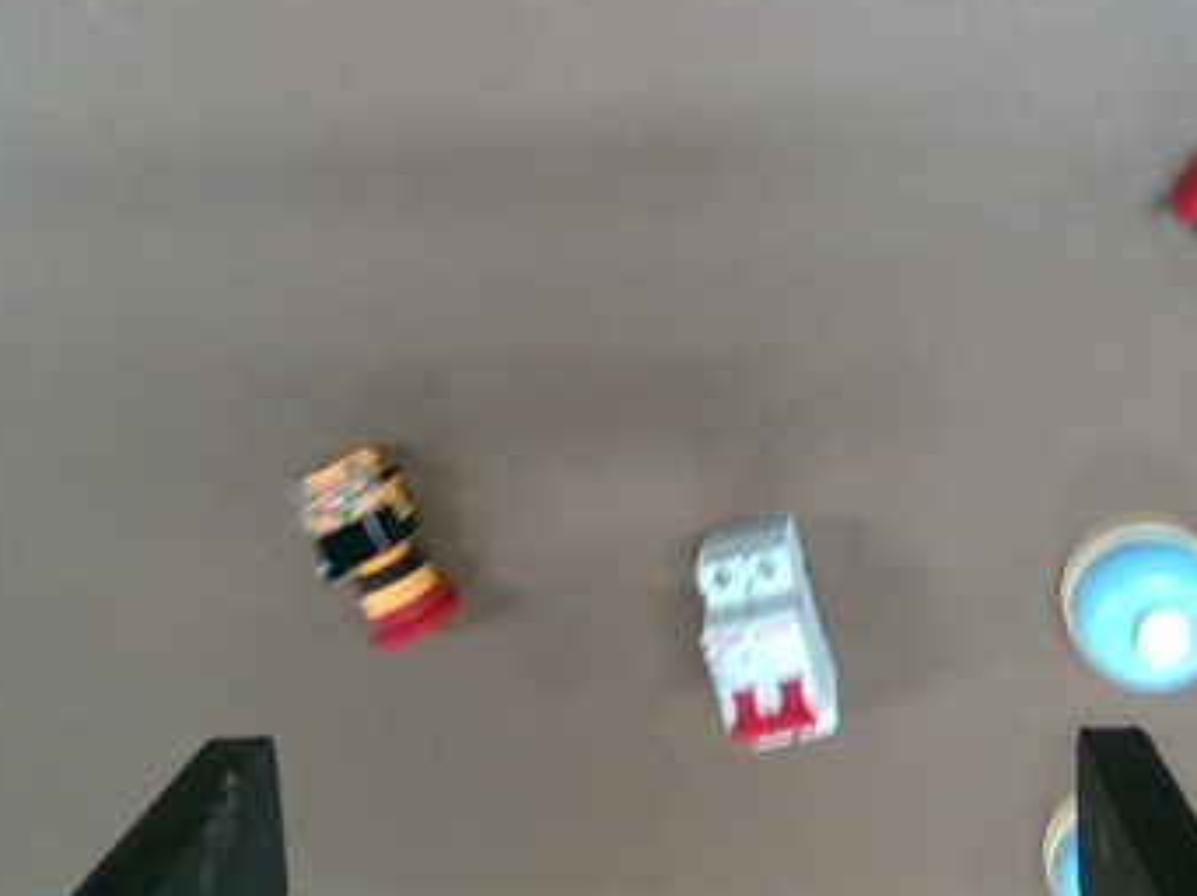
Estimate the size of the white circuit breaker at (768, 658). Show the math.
Actual size ≈ 8.4 cm
Edges: (735, 526), (790, 743)
Size in pixels = √((790 - 735)² + (743 - 526)²) = 224 px
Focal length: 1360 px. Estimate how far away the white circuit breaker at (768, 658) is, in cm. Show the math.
Distance from the camera = focal length · actual size / size in pixels = 1360 · 8.4 / 224 = 51.0 cm
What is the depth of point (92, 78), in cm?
53.5
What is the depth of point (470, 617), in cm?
56.3
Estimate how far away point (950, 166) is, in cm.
52.0
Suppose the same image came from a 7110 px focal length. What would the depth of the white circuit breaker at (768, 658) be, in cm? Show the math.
Distance from the camera = focal length · actual size / size in pixels = 7110 · 8.4 / 224 = 266.6 cm
